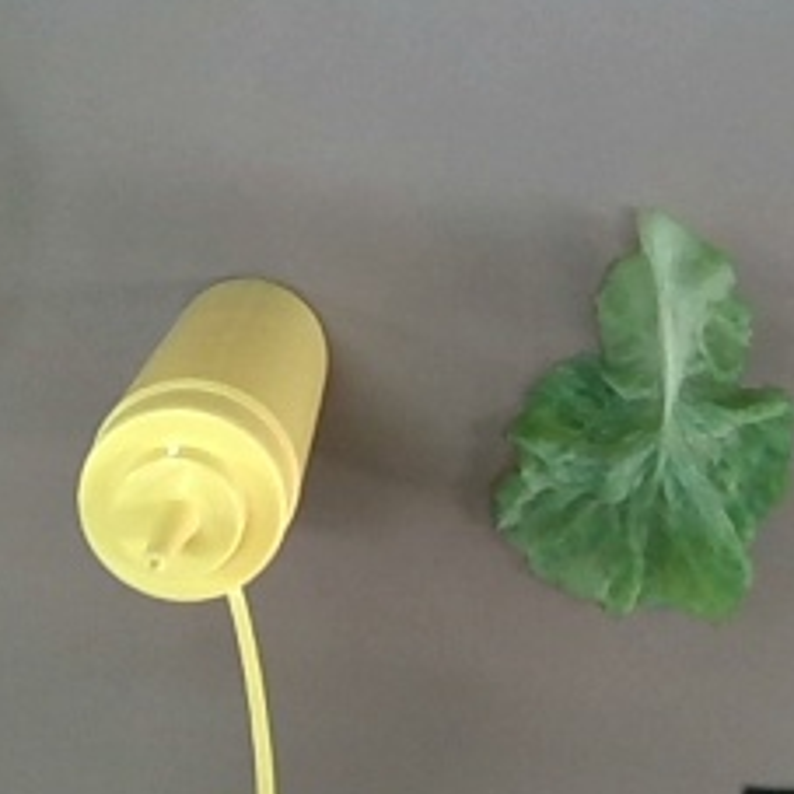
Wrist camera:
Q: Where should a robot be, right or left of the green lettuce leaf, to pull it away from the side edge of the picture it's nearest? Return JSON.
A: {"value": "left"}
Q: Because of the green lettuce leaf, which side of the frame is the risky lane, left or right? Return JSON.
A: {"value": "right"}
